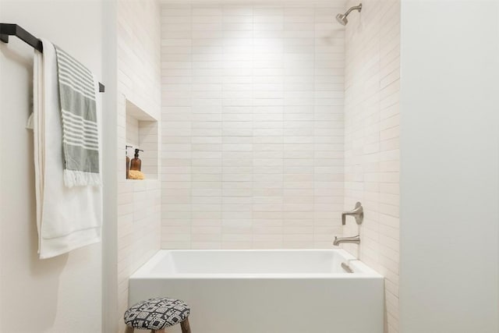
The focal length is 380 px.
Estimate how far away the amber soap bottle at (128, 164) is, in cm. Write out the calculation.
Opposite edges: (129, 145), (126, 178)
Actual size ≈ 21.8 cm
Apparent size = √((129 - 126)² + (178 - 145)²) = 33 px
Distance from the camera = focal length · actual size / apparent size = 380 · 21.8 / 33 = 251.0 cm
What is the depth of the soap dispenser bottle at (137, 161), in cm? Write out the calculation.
Opposite edges: (137, 148), (135, 170)
Actual size ≈ 15.0 cm
Apparent size = √((137 - 135)² + (170 - 148)²) = 22 px
Distance from the camera = focal length · actual size / apparent size = 380 · 15.0 / 22 = 259.1 cm
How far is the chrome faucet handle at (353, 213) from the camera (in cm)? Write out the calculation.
Opposite edges: (358, 201), (358, 224)
Actual size ≈ 16.1 cm
Apparent size = 224 - 201 = 23 px
Distance from the camera = focal length · actual size / apparent size = 380 · 16.1 / 23 = 266.0 cm
